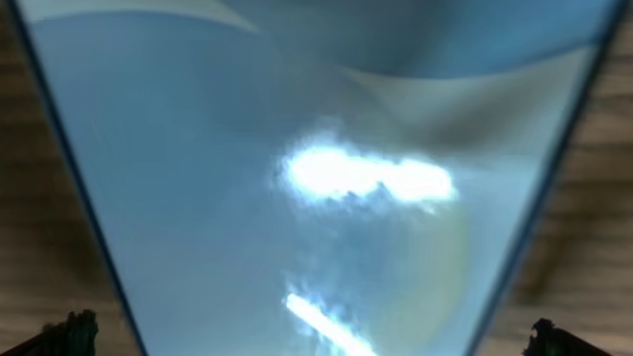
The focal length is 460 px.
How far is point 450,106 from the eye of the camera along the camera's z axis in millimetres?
63

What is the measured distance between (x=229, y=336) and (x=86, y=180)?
0.04m

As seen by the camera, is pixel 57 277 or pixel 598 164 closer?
pixel 598 164

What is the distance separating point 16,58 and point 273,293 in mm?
58

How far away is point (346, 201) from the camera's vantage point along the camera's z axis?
73 mm

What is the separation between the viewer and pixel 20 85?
0.239 feet

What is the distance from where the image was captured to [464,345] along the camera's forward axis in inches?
3.81

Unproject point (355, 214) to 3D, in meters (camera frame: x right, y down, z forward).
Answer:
(0.006, 0.006, 0.074)

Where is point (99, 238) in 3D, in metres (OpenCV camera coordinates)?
(-0.040, 0.011, 0.085)

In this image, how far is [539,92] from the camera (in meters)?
0.06

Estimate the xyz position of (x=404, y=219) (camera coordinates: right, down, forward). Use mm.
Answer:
(14, 7, 75)

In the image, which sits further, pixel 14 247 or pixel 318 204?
pixel 14 247

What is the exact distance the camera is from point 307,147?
6.7 cm

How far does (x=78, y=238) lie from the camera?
93 mm

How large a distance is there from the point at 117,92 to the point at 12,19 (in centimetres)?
2.0

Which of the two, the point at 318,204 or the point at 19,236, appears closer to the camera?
the point at 318,204

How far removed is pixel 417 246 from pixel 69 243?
0.07m

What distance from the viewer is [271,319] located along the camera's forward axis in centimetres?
9.3

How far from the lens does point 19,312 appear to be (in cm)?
11.1

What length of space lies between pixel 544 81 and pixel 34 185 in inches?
3.46

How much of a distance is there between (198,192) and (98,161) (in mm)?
16
